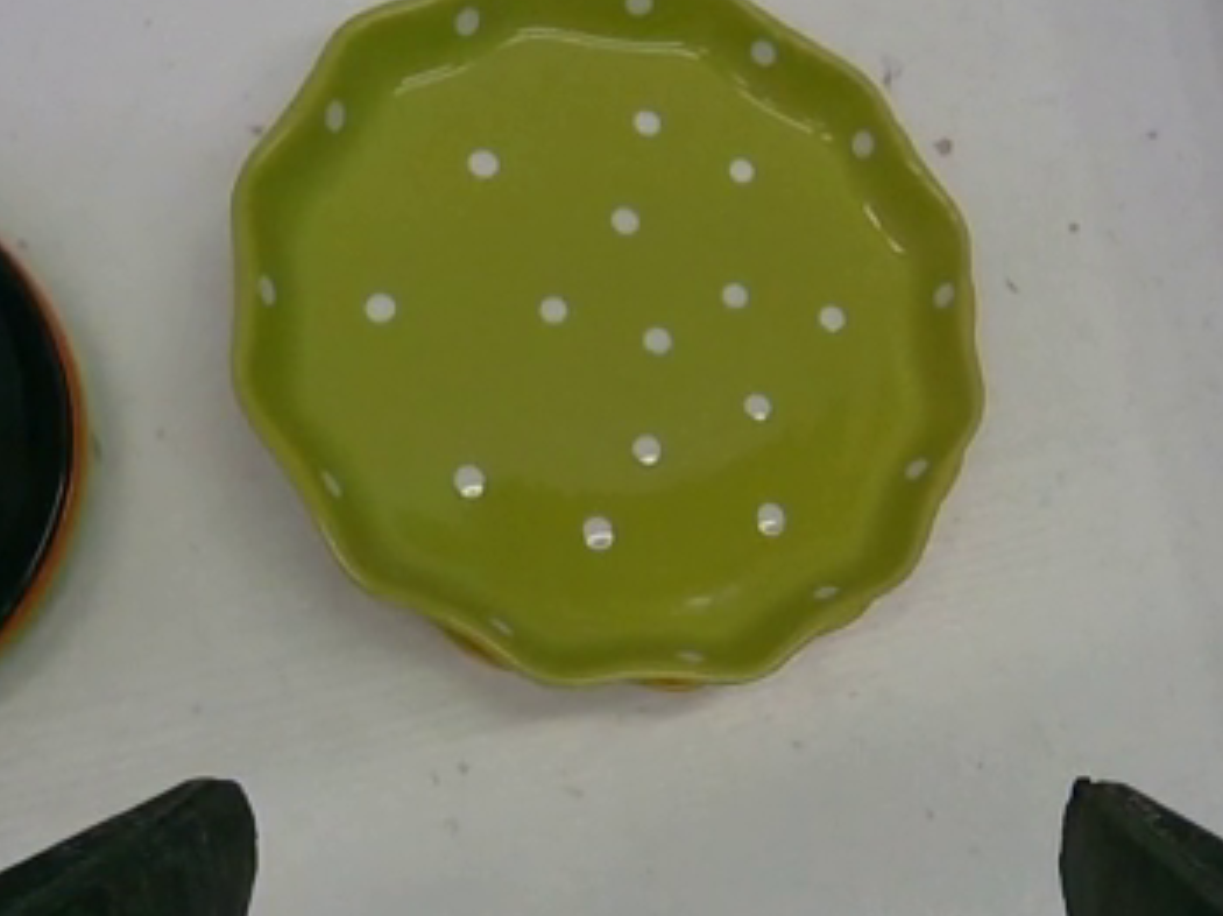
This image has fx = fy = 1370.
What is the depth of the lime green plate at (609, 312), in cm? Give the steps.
Physical size: about 18.7 cm
Edges: (273, 130), (936, 512)
Apparent size = sqrt((936 - 273)^2 + (512 - 130)^2) = 765 px
Distance from the camera = focal length * physical size / apparent size = 1370 * 18.7 / 765 = 33.5 cm
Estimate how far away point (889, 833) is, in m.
0.380
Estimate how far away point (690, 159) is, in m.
0.360
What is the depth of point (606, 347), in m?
0.348
